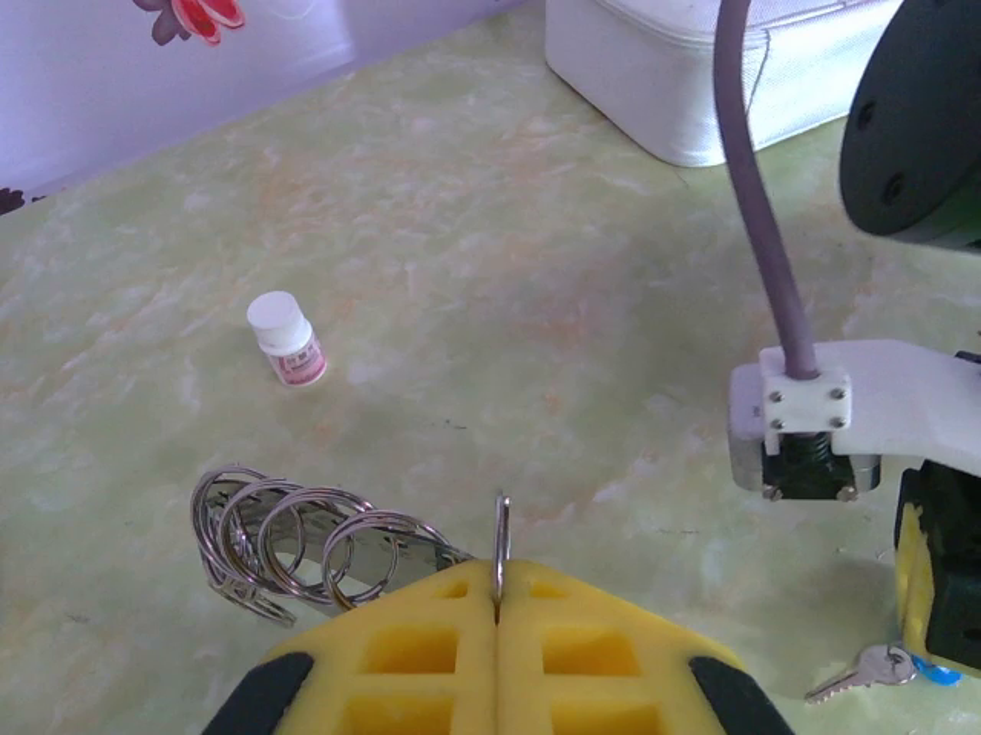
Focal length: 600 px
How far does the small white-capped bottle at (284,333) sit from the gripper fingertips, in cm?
23.7 centimetres
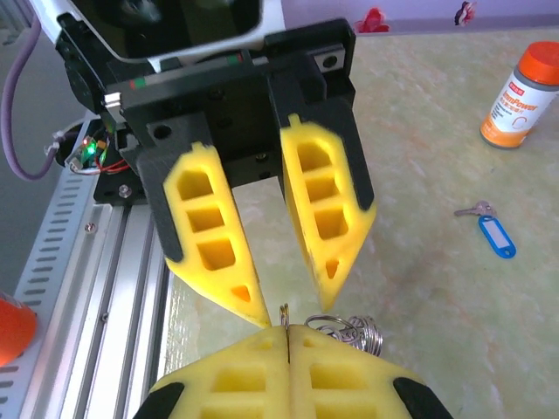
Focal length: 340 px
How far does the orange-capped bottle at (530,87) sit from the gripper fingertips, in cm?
39.4 centimetres
